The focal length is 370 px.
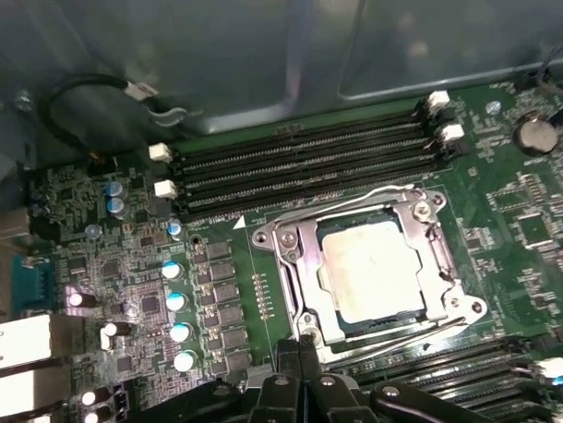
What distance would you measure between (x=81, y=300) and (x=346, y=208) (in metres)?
0.132

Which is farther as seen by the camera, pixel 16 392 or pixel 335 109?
pixel 335 109

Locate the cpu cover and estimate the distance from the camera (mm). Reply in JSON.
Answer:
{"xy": [425, 228], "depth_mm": 182}

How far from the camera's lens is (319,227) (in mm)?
184

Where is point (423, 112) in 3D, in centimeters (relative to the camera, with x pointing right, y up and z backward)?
(7.7, 5.4, -19.9)

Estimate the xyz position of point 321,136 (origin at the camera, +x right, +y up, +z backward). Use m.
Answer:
(0.022, 0.041, -0.199)

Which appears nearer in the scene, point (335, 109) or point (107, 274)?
point (107, 274)

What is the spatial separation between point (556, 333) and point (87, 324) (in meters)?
0.222

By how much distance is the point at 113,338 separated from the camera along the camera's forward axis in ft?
0.547

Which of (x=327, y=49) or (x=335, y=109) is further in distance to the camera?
(x=335, y=109)

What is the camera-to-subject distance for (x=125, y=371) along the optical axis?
163mm

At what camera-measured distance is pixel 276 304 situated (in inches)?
6.86

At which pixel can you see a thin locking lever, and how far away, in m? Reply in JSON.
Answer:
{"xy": [427, 336], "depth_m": 0.170}

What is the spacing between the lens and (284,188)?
19.0 centimetres

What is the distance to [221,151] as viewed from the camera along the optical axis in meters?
0.194

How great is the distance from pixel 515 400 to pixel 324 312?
9.1 centimetres

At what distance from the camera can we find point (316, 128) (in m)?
0.201

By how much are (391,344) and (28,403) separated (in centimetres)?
15.0

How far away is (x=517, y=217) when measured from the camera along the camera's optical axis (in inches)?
7.54
